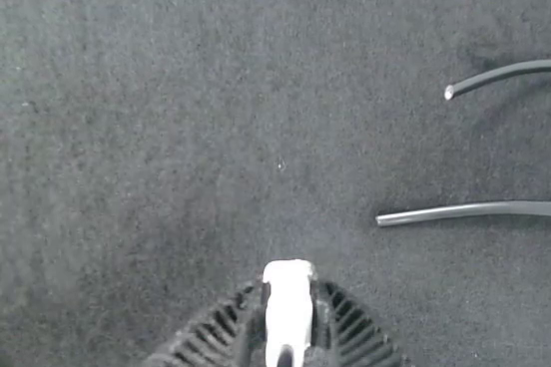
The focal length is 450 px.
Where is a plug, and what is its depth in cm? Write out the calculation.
Position in the image: (287, 321)
Edges: (266, 316), (312, 318)
Size in the image = √((312 − 266)² + (318 − 316)²) = 46 px
True size ≈ 1.2 cm
Depth = focal length × true size / size in the image = 450 × 1.2 / 46 = 11.7 cm
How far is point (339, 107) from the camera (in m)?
0.170
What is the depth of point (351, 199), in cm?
17.4
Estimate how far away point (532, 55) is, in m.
0.165
